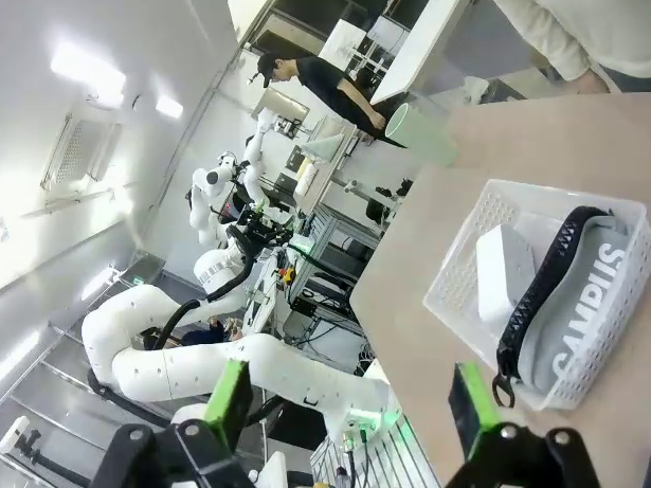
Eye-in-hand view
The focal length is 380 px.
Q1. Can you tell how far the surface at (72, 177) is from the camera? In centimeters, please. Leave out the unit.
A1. 269.6

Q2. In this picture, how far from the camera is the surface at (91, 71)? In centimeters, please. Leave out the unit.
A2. 219.7

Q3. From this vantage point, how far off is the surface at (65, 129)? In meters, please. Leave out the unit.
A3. 2.267

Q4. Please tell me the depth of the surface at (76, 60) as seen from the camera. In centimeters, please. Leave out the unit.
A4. 195.8

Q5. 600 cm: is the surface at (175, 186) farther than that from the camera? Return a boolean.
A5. False

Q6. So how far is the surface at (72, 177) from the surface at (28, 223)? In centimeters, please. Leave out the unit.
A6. 56.7

